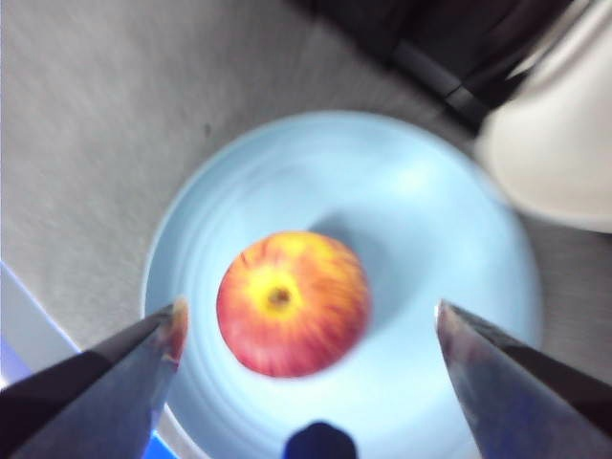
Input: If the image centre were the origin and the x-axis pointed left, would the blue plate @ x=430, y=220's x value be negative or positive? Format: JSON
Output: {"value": "negative"}
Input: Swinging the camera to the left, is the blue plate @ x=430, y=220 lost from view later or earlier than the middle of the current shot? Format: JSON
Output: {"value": "earlier"}
